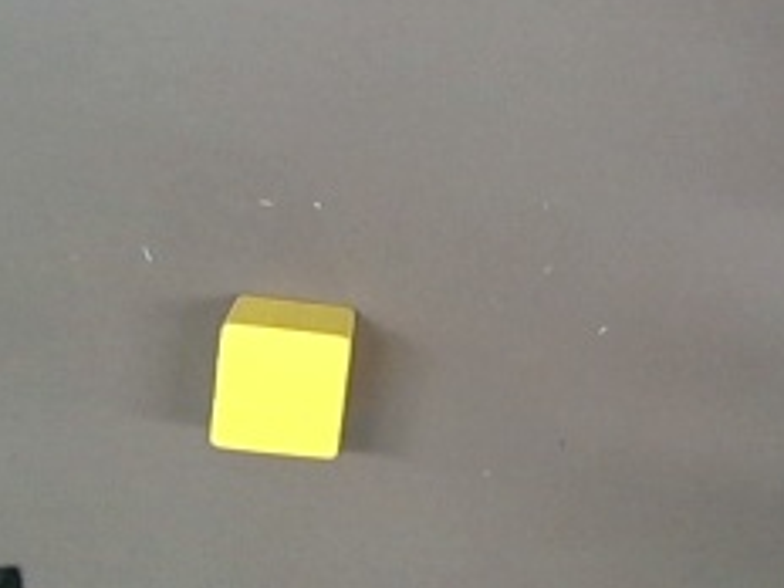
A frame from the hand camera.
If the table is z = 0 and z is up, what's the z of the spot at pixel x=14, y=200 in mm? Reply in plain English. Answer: The spot at pixel x=14, y=200 is 0 millimetres above the table.
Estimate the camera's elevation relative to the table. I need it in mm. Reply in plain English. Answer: The lens's height over the table is 545 millimetres.
